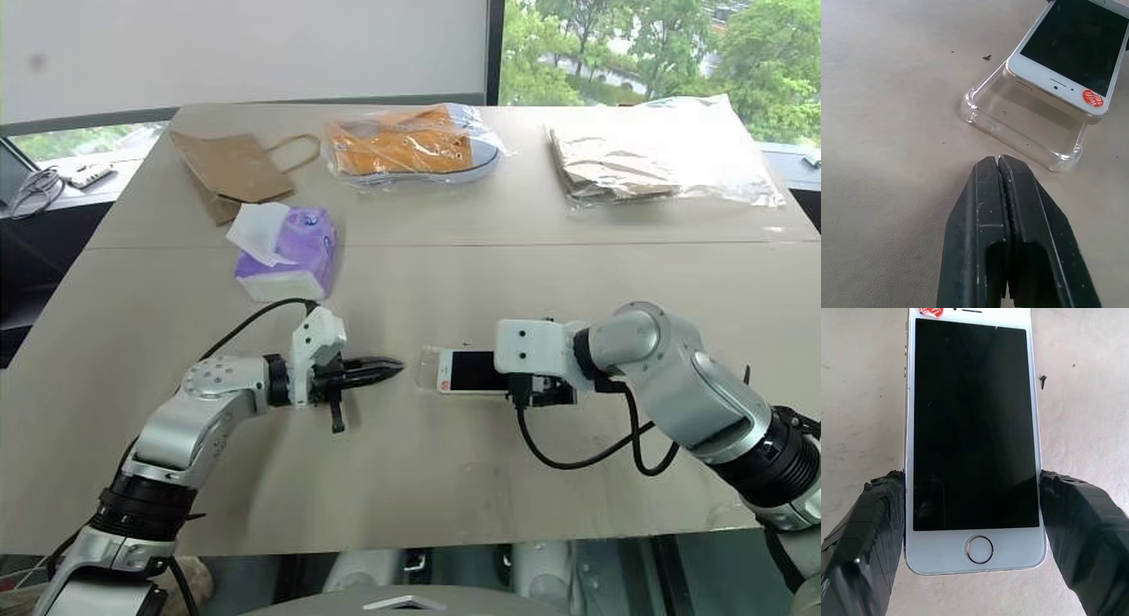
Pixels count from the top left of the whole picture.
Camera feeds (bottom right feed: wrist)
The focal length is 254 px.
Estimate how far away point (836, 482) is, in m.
0.12
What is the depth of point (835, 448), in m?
0.12
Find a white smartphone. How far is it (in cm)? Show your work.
Pixel: (972, 436)
Endpoints: (906, 441), (1039, 441)
Apparent size = 1039 - 906 = 133 px
Real size ≈ 5.4 cm
Depth = focal length · real size / apparent size = 254 · 5.4 / 133 = 10.3 cm
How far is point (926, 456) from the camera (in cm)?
9.6
